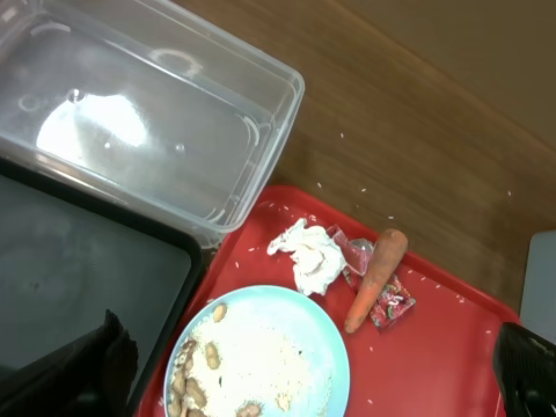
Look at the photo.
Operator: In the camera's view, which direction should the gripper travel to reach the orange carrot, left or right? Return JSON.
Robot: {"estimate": "right"}
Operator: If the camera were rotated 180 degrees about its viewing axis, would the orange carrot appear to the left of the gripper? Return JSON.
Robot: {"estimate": "yes"}
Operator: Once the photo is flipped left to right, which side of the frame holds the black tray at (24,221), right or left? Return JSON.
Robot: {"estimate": "right"}
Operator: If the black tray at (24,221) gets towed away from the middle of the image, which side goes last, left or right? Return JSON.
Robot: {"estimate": "right"}
